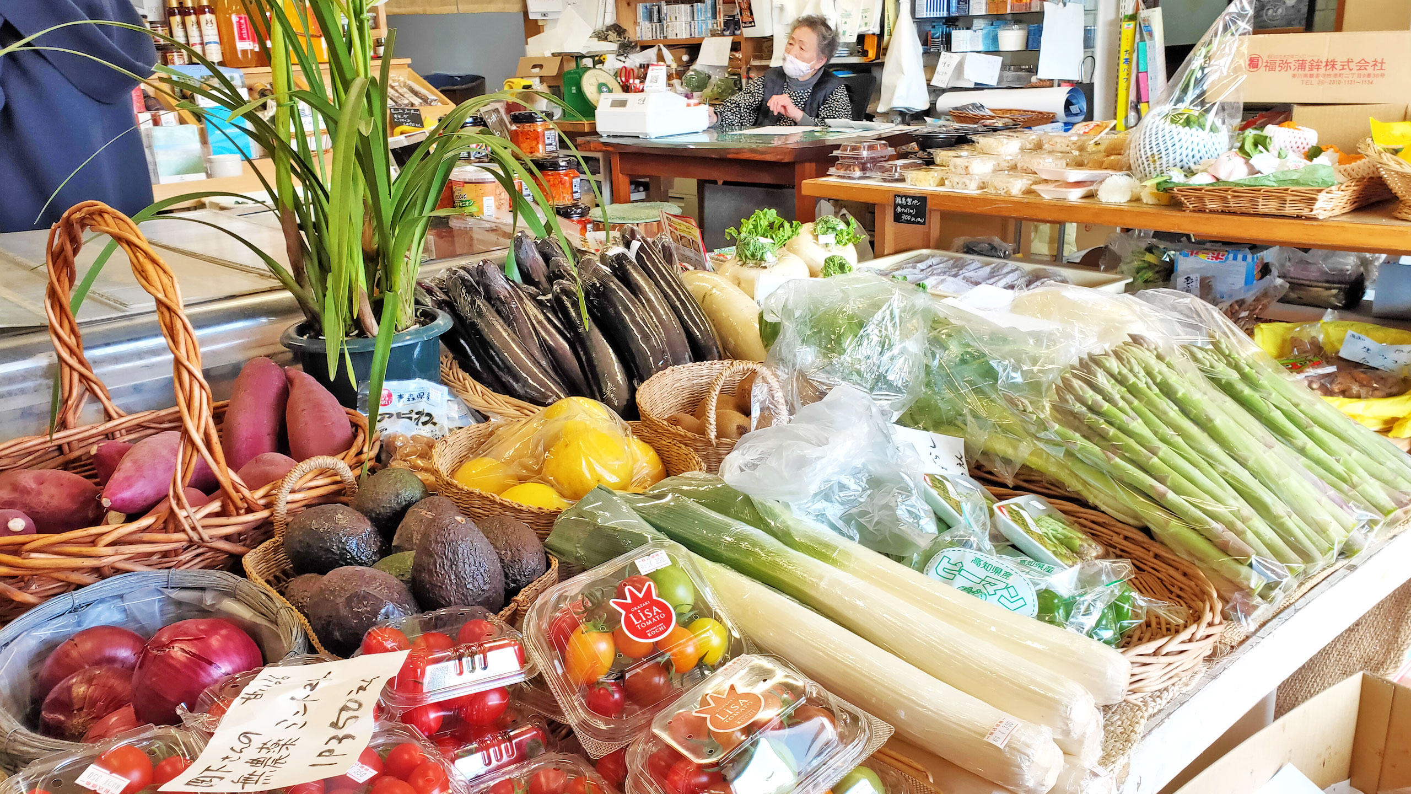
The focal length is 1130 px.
- I'm trying to tell which is farther from the camera, the leek located at (x=881, y=621) or the bunch of eggplant.
A: the leek
B: the bunch of eggplant
- B
- Tell me how wide the plastic container of tomatoes located at (x=630, y=640) is.
A: 7 centimeters
B: 13 centimeters
- B
- From the camera, how far is the black plant pot?
A: 292 centimeters
B: 137 centimeters
- B
- What would the plastic bag of lemons measure tip to tip?
A: 142 centimeters
B: 22 centimeters
C: 41 centimeters
D: 77 centimeters
- B
- What's the biggest dimension of the black plant pot?
A: 33 centimeters
B: 18 centimeters
- B
- I'm curious how long the bunch of eggplant is.
A: 24 centimeters
B: 43 centimeters
- B
- depth of the plastic container of tomatoes located at (x=630, y=640)
A: 93 centimeters
B: 50 centimeters
- A
